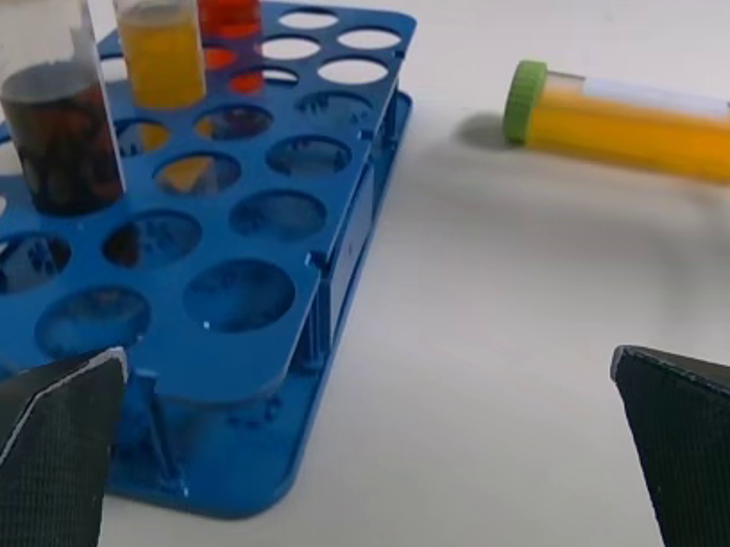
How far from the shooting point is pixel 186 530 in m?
0.173

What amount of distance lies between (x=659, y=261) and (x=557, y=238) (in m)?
0.037

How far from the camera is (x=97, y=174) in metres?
0.202

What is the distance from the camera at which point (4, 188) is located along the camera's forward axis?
0.700ft

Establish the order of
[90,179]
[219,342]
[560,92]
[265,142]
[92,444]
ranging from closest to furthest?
[92,444], [219,342], [90,179], [265,142], [560,92]

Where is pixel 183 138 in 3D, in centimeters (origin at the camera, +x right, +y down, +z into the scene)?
(-6.3, -4.7, 24.4)

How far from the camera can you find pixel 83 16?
0.590 ft

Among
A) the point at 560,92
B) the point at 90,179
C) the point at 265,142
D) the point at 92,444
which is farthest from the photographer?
the point at 560,92

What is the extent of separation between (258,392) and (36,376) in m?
0.078

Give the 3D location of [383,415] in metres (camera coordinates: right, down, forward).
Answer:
(0.005, 0.041, 0.206)

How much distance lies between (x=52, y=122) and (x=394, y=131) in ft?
0.558

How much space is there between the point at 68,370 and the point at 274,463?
0.372 ft

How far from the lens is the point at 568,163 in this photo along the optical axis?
1.061ft

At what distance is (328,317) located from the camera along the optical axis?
207 millimetres

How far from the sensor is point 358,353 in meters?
0.227

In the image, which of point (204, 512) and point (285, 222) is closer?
point (204, 512)

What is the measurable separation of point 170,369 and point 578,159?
0.230m

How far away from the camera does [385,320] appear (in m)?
0.239

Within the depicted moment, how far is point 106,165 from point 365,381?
3.96 inches

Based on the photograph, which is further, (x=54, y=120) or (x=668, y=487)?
(x=54, y=120)

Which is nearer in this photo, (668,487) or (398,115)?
(668,487)

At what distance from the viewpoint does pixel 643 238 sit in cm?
28.0

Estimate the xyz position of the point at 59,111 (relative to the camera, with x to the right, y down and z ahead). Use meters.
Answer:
(-0.082, -0.044, 0.186)
